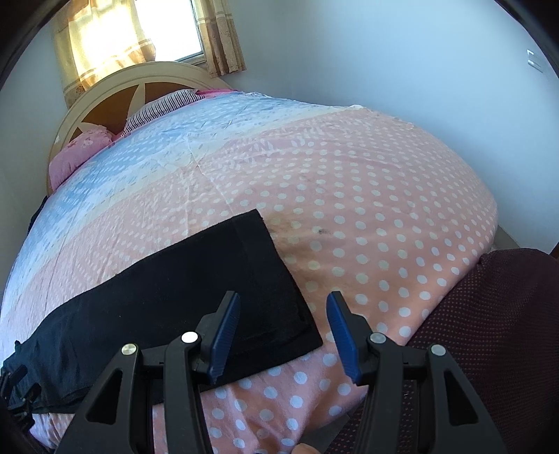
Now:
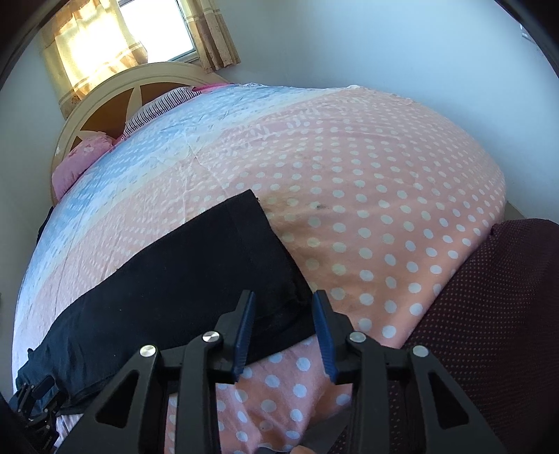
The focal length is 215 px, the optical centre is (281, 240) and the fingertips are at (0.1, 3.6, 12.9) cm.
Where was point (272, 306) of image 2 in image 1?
[274, 323]
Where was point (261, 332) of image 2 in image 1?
[262, 346]
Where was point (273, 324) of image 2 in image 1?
[274, 340]
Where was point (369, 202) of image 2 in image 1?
[367, 229]
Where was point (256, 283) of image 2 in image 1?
[258, 300]
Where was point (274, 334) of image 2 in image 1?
[274, 348]
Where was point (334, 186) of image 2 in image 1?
[336, 211]
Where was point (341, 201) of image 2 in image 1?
[342, 227]
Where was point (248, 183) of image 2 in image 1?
[252, 201]
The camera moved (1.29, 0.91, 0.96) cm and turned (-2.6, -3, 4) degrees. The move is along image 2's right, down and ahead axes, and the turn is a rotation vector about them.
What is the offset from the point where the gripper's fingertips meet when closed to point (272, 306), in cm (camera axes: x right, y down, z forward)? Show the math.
Match in image 1: (274, 323)
Lens distortion: small
With the camera's turn undone = (274, 323) rotated by (2.6, 3, -4) degrees = (291, 312)
Parallax in x = 291 - 272 = 19 px
Pixels from centre = 291 - 281 = 10 px
Depth = (focal length · move right - pixels from centre · move ahead) / parallax = (215 · 1.29 - 10 · 0.96) / 19 = (277.35 - 9.6) / 19 = 267.75 / 19 = 14.1 cm
Right of the camera ≈ -0.6 cm
Down from the camera ≈ 4.5 cm
Offset = (right, down, depth) - fingertips = (-0.6, 4.5, 14.1) - (0.1, 3.6, 12.9) = (-0.7, 0.9, 1.2) cm
Would closing now pinch that exact spot? maybe
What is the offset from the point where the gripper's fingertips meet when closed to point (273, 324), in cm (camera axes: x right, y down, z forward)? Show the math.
Match in image 1: (274, 340)
Lens distortion: small
With the camera's turn undone = (274, 340) rotated by (2.6, 3, -4) degrees = (292, 328)
Parallax in x = 292 - 273 = 19 px
Pixels from centre = 292 - 281 = 11 px
Depth = (focal length · move right - pixels from centre · move ahead) / parallax = (215 · 1.29 - 11 · 0.96) / 19 = (277.35 - 10.56) / 19 = 266.79 / 19 = 14.0 cm
Right of the camera ≈ -0.6 cm
Down from the camera ≈ 5.8 cm
Offset = (right, down, depth) - fingertips = (-0.6, 5.8, 14.0) - (0.1, 3.6, 12.9) = (-0.7, 2.2, 1.1) cm
Would closing now pinch that exact spot? no
